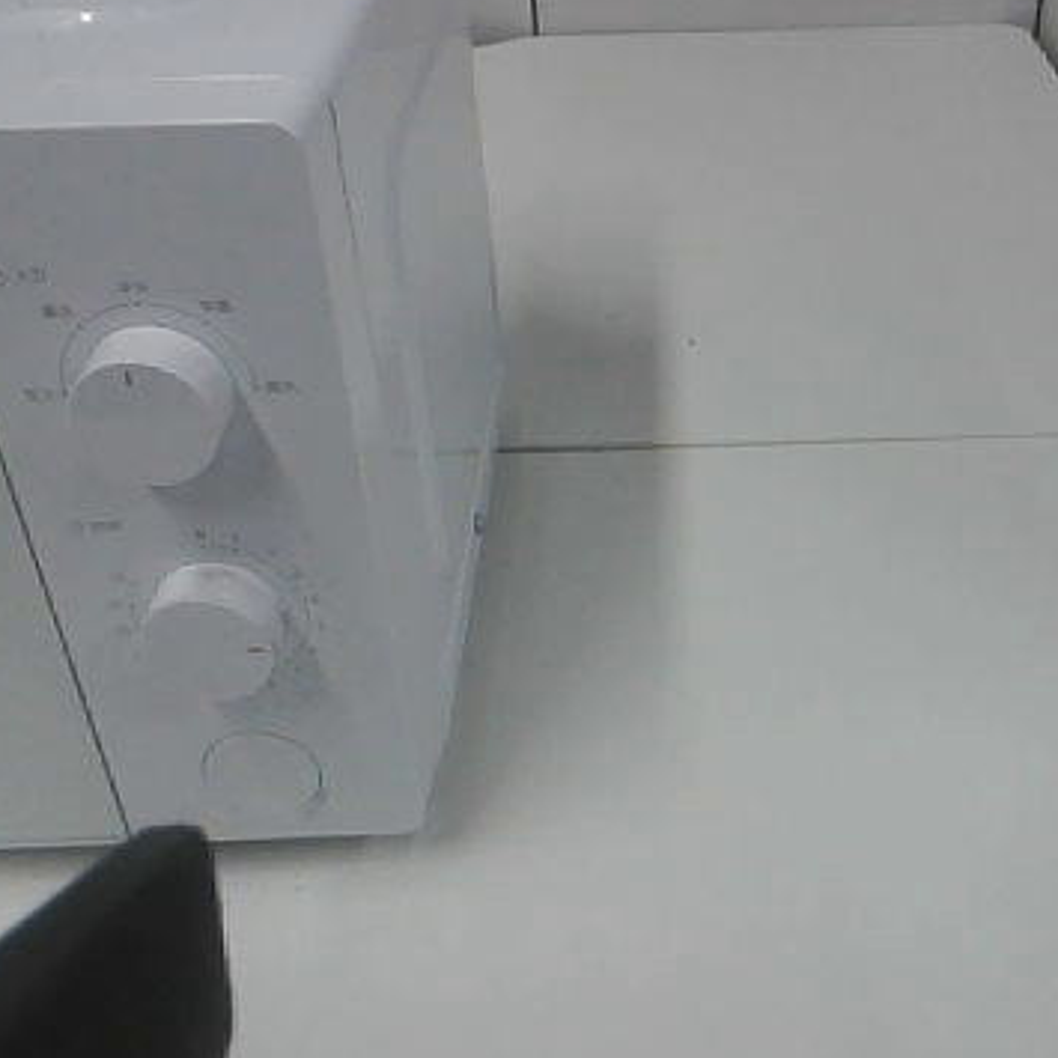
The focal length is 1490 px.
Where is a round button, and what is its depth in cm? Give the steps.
Position in the image: (263, 773)
Edge pixels: (204, 774), (320, 774)
Size in the image = 320 - 204 = 116 px
Actual size ≈ 3.5 cm
Depth = focal length × actual size / size in the image = 1490 × 3.5 / 116 = 45.0 cm
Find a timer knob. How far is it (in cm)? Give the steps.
Position in the image: (150, 400)
Edge pixels: (70, 405), (233, 405)
Size in the image = 233 - 70 = 163 px
Actual size ≈ 3.8 cm
Depth = focal length × actual size / size in the image = 1490 × 3.8 / 163 = 34.7 cm
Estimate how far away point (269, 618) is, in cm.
40.7
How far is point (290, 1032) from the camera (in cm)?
43.4
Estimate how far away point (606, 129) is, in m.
0.986
